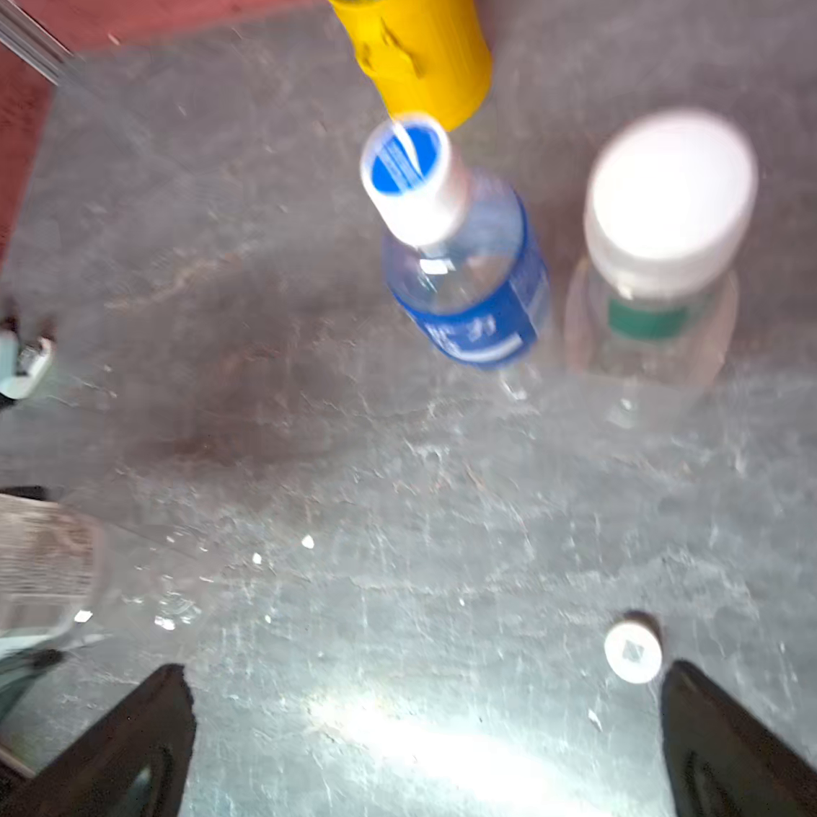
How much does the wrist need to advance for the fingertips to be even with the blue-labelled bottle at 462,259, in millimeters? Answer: 120 mm
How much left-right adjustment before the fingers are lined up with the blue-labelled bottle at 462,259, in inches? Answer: 0.6 in right
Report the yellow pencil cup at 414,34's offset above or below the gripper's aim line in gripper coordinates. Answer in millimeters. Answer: 155 mm up
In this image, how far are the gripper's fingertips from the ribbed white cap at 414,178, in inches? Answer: 5.1 in
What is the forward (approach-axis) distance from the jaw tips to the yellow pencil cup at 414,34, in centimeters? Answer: 32.4 cm
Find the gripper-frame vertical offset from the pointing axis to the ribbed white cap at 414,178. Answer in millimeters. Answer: 82 mm up
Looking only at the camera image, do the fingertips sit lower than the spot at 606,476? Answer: yes
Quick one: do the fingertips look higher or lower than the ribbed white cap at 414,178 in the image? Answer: lower
